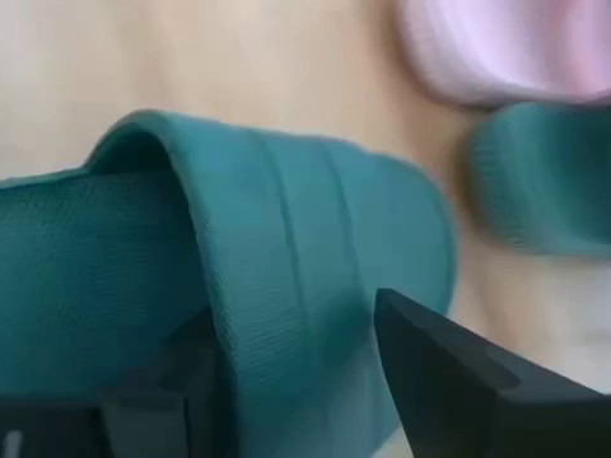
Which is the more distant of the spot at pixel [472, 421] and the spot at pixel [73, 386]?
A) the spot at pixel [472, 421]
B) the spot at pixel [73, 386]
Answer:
B
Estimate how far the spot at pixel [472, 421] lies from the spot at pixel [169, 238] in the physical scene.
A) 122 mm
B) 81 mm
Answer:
B
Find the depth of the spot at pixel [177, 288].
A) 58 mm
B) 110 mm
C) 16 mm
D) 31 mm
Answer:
B
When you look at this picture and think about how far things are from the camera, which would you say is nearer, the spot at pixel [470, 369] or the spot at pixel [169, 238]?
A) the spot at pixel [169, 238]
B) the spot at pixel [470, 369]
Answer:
B
